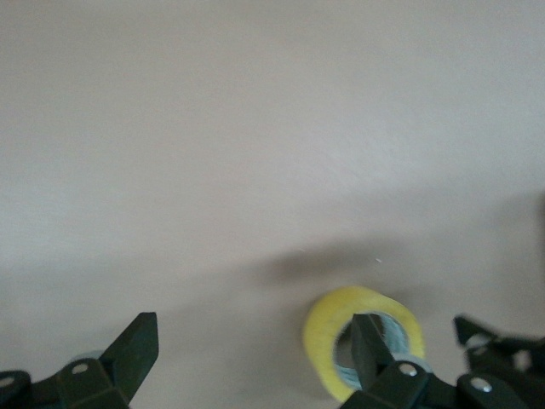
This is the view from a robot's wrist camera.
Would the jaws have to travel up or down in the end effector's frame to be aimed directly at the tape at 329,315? down
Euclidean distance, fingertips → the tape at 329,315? 17.0 centimetres
